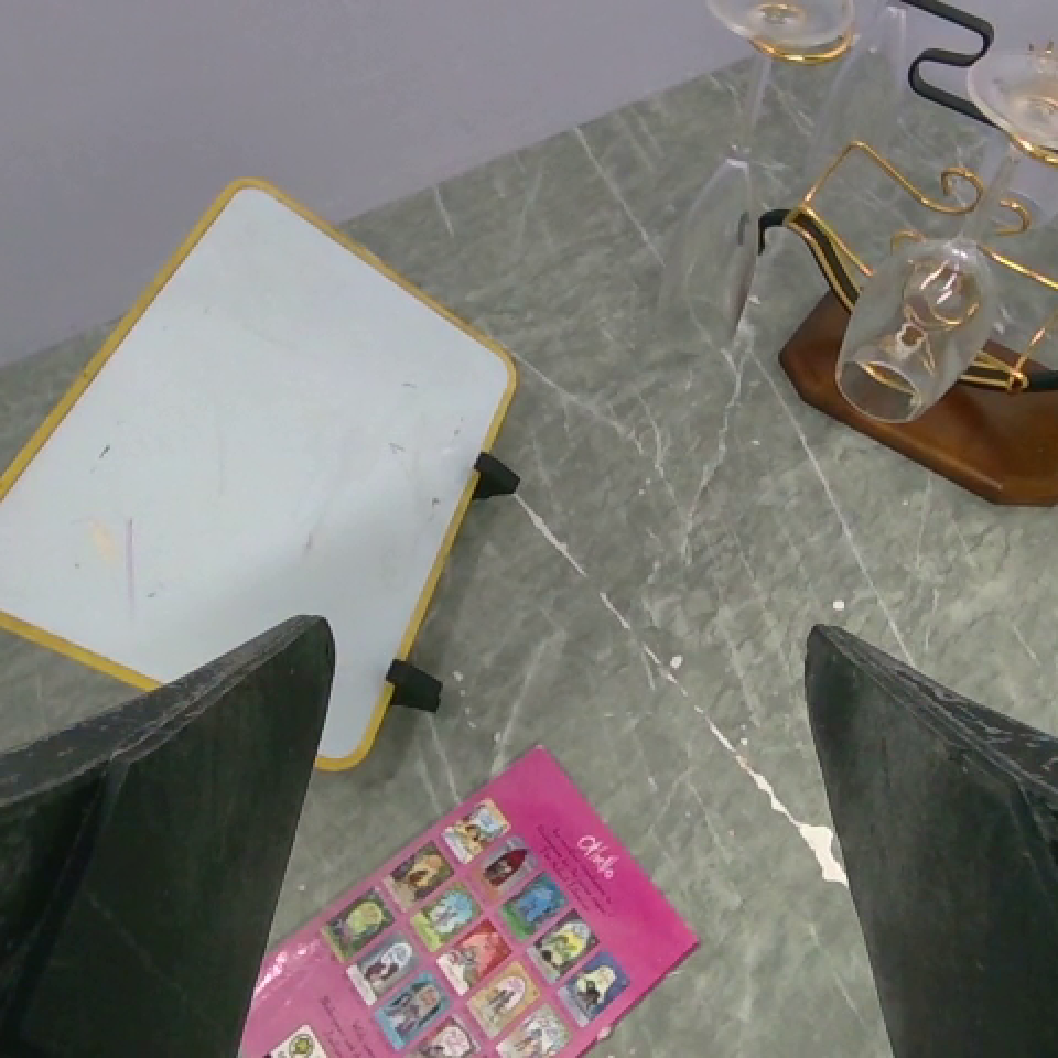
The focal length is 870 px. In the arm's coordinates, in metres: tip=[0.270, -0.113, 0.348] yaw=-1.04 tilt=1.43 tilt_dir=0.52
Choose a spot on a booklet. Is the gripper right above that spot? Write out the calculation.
Booklet: pixel (516, 931)
Going straight down, the gripper lands at: (552, 926)
Offset right in the picture ≈ -0.018 m
Offset up in the picture ≈ -0.002 m
Picture right, in the arm's axes = (cos(yaw), sin(yaw)) = (cos(-1.04), sin(-1.04)) = (0.506, -0.862)
Picture up, in the arm's axes = (-sin(yaw), cos(yaw)) = (0.862, 0.506)
Move = offset right * picture right + offset up * picture up = -0.018 * (0.506, -0.862) + (-0.002) * (0.862, 0.506) = (-0.011, 0.015) m
Goal = tip + move = (0.270, -0.113) + (-0.011, 0.015) = (0.259, -0.098) m
Distance to move = sqrt((-0.011)^2 + 0.015^2) = 0.019 m
Lined up (within 0.02 m)? 0.019 < 0.02, so yes
